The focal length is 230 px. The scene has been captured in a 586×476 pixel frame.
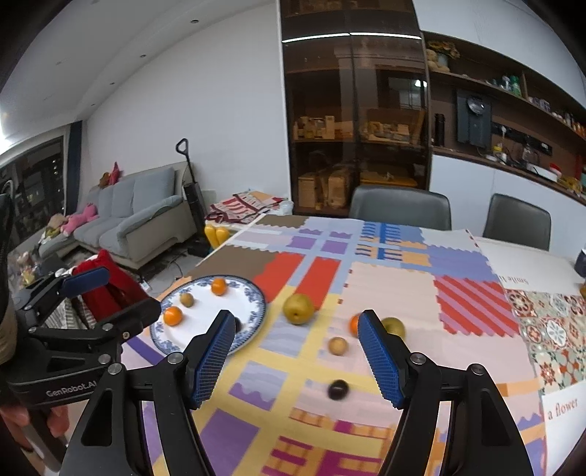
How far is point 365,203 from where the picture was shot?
750 millimetres

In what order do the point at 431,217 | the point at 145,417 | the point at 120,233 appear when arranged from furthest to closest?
the point at 120,233, the point at 431,217, the point at 145,417

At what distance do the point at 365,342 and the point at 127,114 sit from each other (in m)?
3.468

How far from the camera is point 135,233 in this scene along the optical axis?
4.966 feet

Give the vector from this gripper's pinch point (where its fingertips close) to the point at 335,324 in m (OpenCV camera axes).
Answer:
(0.062, 0.079, 0.220)

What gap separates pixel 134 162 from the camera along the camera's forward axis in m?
2.244

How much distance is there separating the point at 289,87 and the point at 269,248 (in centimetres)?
111.8

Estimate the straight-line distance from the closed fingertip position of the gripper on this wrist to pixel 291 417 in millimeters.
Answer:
181

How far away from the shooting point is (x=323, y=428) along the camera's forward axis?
0.657ft

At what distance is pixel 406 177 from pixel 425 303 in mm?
1177

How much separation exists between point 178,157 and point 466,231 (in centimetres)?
244.6

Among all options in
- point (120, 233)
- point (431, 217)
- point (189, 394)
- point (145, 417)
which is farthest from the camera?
point (120, 233)

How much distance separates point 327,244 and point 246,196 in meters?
1.301

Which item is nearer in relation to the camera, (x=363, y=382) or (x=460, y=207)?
(x=363, y=382)

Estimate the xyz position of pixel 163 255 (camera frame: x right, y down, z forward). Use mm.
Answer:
(-1422, 34, 2112)

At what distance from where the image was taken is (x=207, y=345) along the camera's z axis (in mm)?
84

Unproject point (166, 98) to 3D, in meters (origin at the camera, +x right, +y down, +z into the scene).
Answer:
(-1.382, -1.633, 1.674)

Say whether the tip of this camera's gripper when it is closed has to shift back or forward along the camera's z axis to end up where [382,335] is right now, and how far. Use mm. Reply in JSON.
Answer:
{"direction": "back", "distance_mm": 37}

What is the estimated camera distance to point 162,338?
0.306 m

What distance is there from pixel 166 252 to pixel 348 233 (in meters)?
2.182

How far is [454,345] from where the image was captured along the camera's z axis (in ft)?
0.891

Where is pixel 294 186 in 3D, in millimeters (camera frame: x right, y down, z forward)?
(-15, -429, 1437)

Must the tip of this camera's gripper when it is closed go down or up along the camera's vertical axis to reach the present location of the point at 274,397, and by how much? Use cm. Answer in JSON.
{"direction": "down", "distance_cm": 14.6}

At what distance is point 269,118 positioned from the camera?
1526mm

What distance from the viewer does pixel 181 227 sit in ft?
6.711

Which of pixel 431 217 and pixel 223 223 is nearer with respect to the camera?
pixel 431 217
